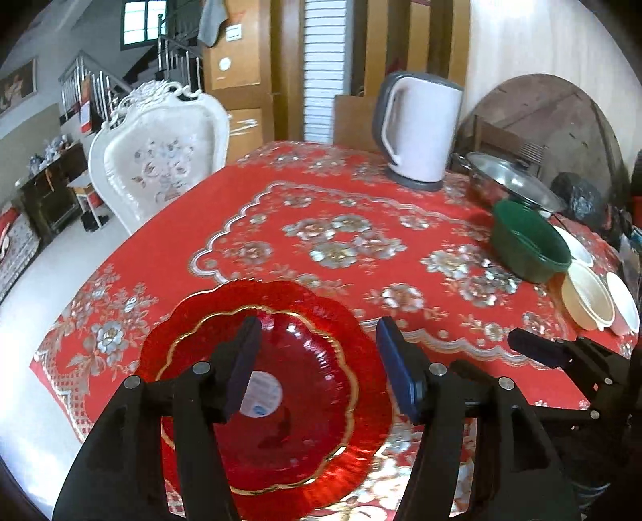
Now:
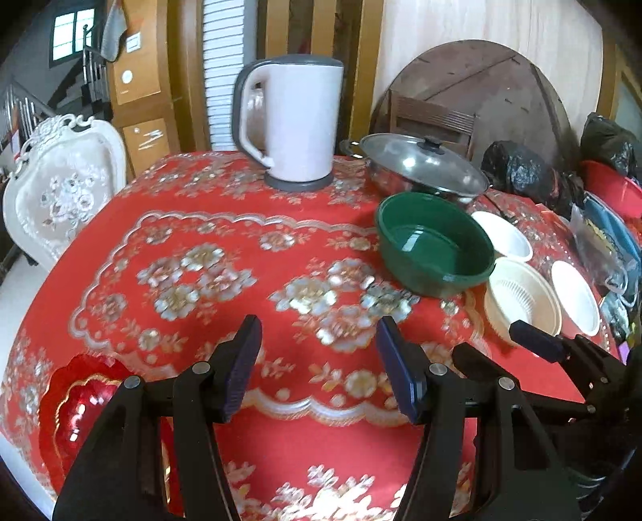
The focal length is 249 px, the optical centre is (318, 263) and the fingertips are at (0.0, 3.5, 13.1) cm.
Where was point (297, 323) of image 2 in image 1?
[445, 283]
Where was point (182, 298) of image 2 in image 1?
[340, 252]
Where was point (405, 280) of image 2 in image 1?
[514, 266]
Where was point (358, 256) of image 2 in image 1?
[477, 244]
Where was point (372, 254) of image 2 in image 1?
[485, 245]
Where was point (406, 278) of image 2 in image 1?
[515, 262]
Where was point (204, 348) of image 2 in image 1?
[371, 294]
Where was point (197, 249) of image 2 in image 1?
[344, 216]
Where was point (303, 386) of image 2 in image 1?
[456, 329]
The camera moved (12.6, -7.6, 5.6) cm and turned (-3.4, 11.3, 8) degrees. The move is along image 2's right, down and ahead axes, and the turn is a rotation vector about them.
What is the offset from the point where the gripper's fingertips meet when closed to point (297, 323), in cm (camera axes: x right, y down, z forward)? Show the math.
Same point in image 1: (445, 283)
Lens distortion: too large to triangulate
Estimated depth: about 25.8 cm
Right of the camera: about -2.1 cm
Down from the camera: about 6.4 cm
From the fingertips = (right, down, depth) - fingertips = (-2.1, 6.4, 25.8) - (0.0, 3.5, 13.1) = (-2.1, 2.9, 12.7) cm
Between the fingers? no
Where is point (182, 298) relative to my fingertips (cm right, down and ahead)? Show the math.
Same point in image 1: (340, 252)
Lens distortion: too large to triangulate
Estimated depth: about 26.6 cm
Right of the camera: about -16.3 cm
Down from the camera: about 4.3 cm
From the fingertips = (right, down, depth) - fingertips = (-16.3, 4.3, 26.6) - (0.0, 3.5, 13.1) = (-16.3, 0.8, 13.5) cm
Between the fingers? no
